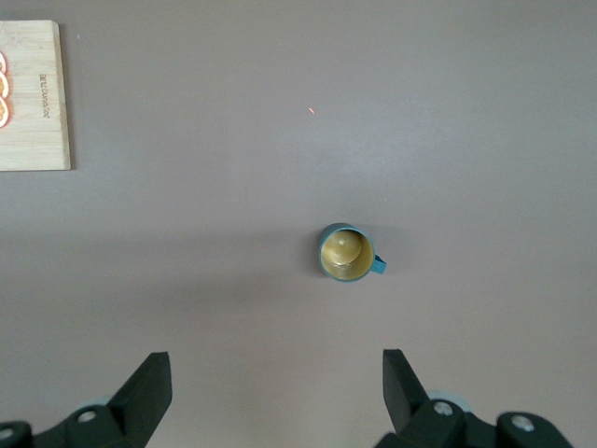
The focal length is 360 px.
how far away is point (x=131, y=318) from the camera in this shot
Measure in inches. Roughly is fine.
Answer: Its depth is about 25 in.
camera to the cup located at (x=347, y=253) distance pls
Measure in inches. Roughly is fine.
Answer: I'd estimate 24 in.
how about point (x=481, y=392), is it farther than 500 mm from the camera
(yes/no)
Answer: Yes.
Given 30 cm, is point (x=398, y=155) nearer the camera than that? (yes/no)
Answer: No.
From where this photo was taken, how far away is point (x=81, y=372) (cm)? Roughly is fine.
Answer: That's 66 cm.
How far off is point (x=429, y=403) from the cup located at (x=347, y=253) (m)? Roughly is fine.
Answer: About 0.51 m, straight-line.
